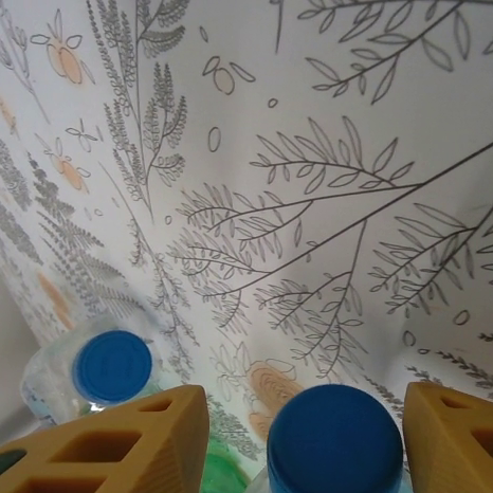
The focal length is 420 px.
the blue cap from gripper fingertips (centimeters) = 1.0
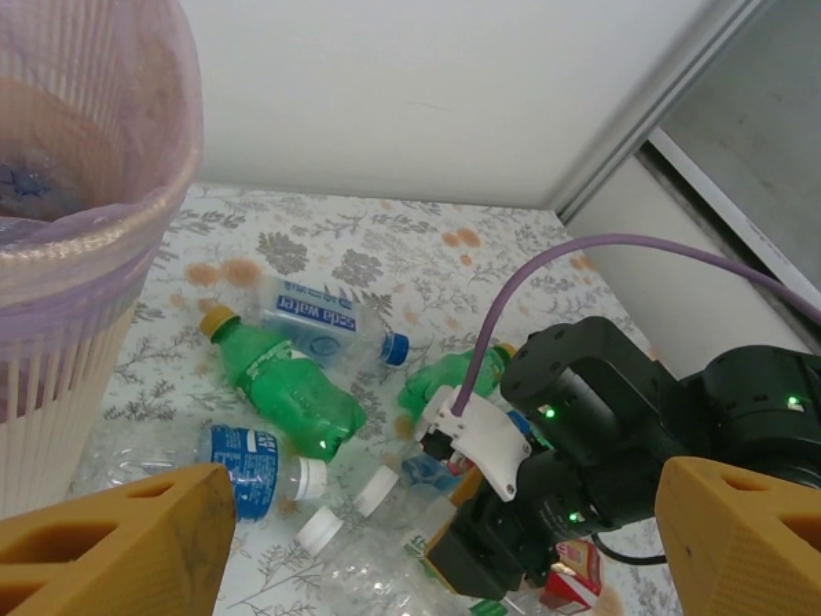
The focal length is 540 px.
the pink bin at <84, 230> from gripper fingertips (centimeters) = 12.1
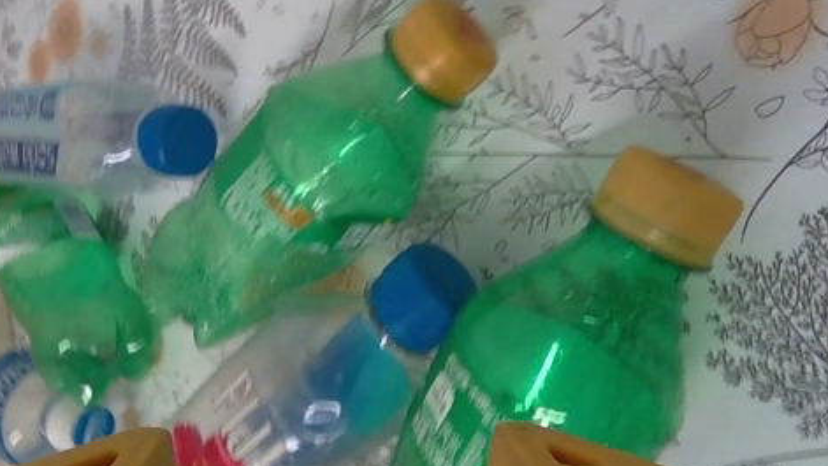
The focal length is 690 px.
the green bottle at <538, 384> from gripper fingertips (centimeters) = 8.3
